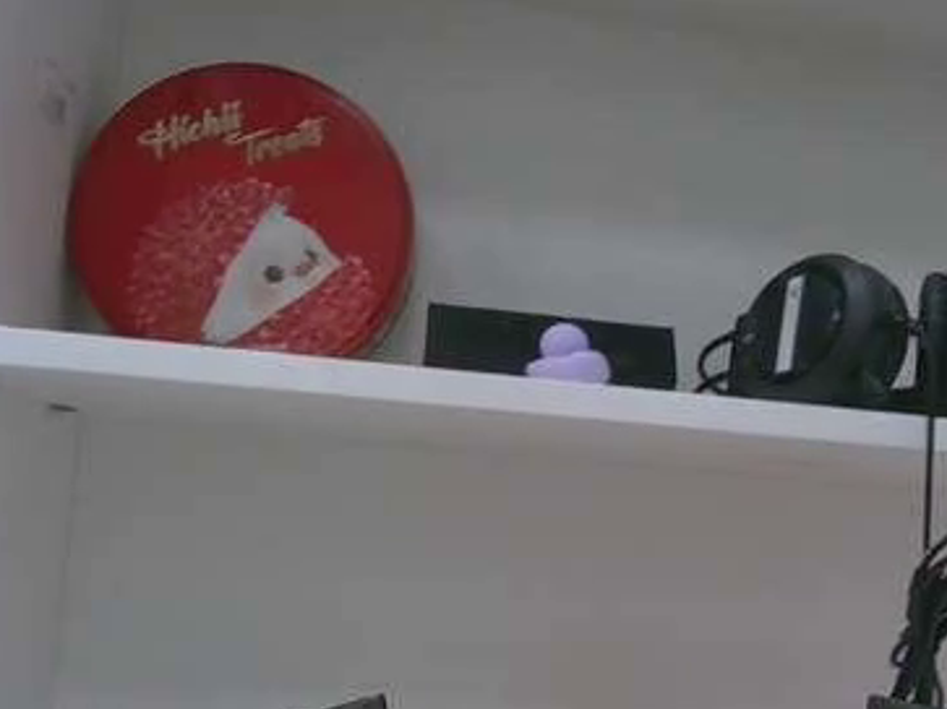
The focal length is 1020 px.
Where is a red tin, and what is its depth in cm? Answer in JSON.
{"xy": [241, 209], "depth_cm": 65.6}
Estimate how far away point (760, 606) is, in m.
0.771
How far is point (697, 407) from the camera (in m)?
0.529
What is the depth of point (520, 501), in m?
0.745
